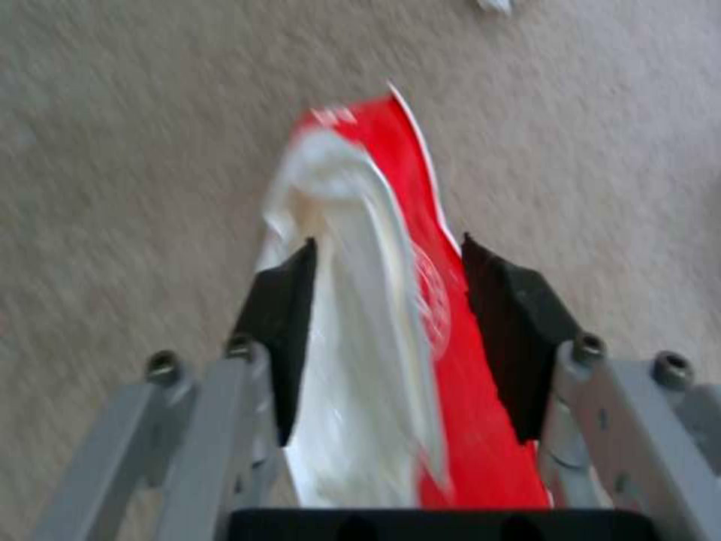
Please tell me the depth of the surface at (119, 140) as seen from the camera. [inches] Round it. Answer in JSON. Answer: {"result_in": 6}
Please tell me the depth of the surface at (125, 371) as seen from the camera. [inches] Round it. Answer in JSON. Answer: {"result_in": 5}
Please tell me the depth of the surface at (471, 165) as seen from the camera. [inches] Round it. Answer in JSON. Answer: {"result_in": 8}
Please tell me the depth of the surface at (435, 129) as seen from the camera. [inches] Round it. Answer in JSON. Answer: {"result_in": 8}
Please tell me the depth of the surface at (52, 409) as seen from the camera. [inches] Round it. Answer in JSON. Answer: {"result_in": 4}
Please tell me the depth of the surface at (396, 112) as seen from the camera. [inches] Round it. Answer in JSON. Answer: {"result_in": 7}
